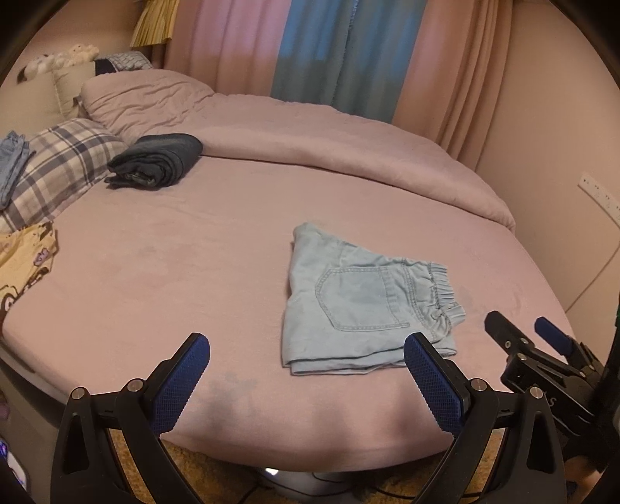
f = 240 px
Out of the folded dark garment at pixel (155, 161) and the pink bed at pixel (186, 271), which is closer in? That's the pink bed.
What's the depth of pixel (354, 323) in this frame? The camera is 27.8cm from pixel (354, 323).
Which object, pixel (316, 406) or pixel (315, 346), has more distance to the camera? Pixel (315, 346) is the more distant one.
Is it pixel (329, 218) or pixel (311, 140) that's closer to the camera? It's pixel (329, 218).
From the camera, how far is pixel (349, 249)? Approximately 34.8cm.
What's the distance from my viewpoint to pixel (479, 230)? It's roughly 61.6cm from the lens.
